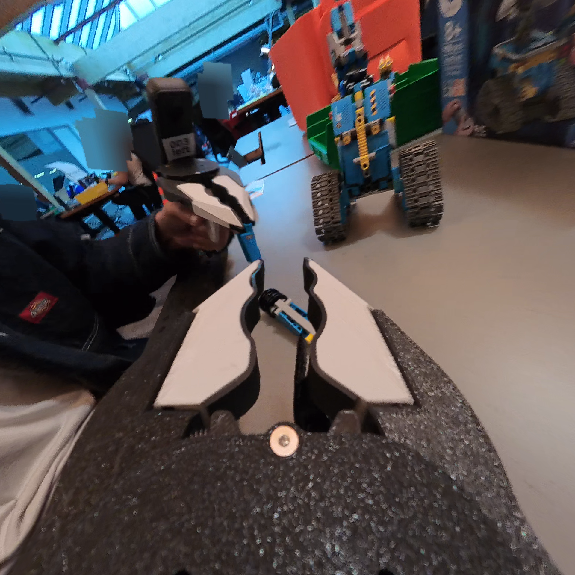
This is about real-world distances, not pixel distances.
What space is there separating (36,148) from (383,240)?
715.4 cm

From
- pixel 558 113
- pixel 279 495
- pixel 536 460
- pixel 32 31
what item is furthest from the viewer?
pixel 32 31

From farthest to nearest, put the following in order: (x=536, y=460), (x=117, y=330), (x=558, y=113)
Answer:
1. (x=117, y=330)
2. (x=558, y=113)
3. (x=536, y=460)

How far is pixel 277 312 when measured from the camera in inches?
10.43

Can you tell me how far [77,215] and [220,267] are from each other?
372.6 cm

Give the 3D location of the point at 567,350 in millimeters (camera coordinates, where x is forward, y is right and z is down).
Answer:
(163, 189, 43)

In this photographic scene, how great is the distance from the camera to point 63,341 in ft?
1.125

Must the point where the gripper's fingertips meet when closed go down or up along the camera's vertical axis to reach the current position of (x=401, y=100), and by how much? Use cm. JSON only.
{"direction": "up", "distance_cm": 34.3}

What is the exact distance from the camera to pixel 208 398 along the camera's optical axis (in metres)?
0.064

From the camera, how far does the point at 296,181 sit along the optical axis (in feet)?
2.021

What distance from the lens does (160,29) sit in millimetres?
4655

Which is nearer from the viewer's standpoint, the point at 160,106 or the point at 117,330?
the point at 160,106

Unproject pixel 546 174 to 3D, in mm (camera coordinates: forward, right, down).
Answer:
(292, 314, -137)

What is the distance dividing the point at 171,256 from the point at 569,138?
567 millimetres

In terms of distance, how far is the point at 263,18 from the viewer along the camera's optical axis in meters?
4.818

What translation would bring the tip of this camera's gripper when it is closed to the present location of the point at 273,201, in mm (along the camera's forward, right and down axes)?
(422, -33, -188)

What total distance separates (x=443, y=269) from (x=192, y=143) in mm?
332

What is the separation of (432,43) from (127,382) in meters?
1.164

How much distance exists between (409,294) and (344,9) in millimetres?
351

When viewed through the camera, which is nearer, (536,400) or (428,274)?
(536,400)

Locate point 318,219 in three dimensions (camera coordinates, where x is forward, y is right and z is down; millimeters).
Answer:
(337, 43, -95)

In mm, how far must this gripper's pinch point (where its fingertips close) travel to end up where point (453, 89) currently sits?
499

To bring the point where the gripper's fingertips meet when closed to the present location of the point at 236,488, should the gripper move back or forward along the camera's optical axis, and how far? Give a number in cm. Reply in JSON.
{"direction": "back", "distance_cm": 10.7}

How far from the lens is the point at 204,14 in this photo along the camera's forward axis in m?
4.624

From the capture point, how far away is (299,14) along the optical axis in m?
4.891

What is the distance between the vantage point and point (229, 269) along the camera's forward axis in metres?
0.423

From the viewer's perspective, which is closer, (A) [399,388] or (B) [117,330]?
(A) [399,388]
